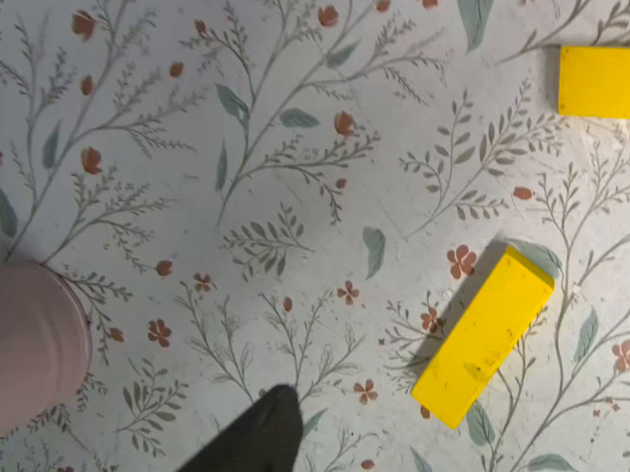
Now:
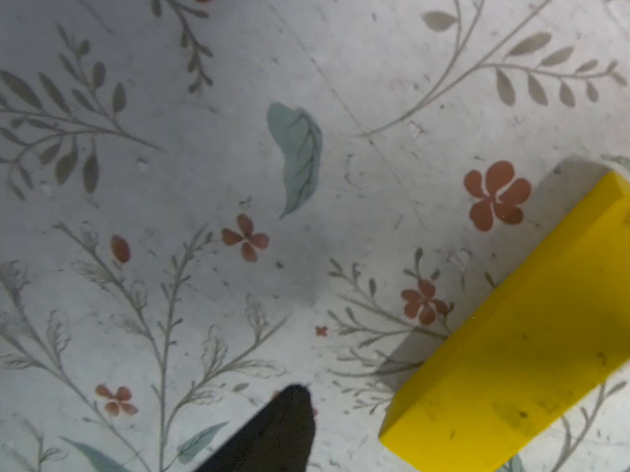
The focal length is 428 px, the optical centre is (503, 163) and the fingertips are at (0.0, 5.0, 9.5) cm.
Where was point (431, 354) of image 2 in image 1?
[436, 349]
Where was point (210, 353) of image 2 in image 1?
[323, 361]
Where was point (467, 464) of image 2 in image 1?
[454, 402]
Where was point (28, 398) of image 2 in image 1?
[220, 402]
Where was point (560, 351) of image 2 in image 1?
[491, 329]
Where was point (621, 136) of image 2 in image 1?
[511, 229]
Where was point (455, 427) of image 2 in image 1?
[446, 380]
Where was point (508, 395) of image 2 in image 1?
[470, 358]
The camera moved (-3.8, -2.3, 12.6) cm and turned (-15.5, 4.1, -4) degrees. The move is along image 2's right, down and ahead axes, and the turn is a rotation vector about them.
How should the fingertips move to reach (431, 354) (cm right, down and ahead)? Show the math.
In image 1: (436, 349)
Lens distortion: small
With the camera's turn undone = (436, 349) rotated by (15.5, -4.1, 4) degrees = (402, 219)
Shift in y = 219 − 354 = -135 px
Pixels from centre = 219 − 163 = 56 px
Depth = (focal length × move down − pixels from centre × move ahead) ÷ shift = (428 × (-2.3) − 56 × 12.6) ÷ (-135) = (-984.4 − 705.6) ÷ (-135) = -1690 ÷ (-135) = 12.5 cm
Right of the camera ≈ -2.1 cm
Down from the camera ≈ 5.2 cm
Offset = (right, down, depth) − fingertips = (-2.1, 5.2, 12.5) − (0.0, 5.0, 9.5) = (-2.1, 0.2, 3.0) cm
Between the fingers? no
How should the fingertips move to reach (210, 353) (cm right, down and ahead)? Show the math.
In image 1: (323, 361)
Lens distortion: small, but non-square pixels can throw off triangulation
Depth by eye ≈ 12.6 cm
Right of the camera ≈ -8.6 cm
Down from the camera ≈ 5.2 cm
Offset = (right, down, depth) − fingertips = (-8.6, 5.2, 12.6) − (0.0, 5.0, 9.5) = (-8.6, 0.2, 3.1) cm
Between the fingers? no
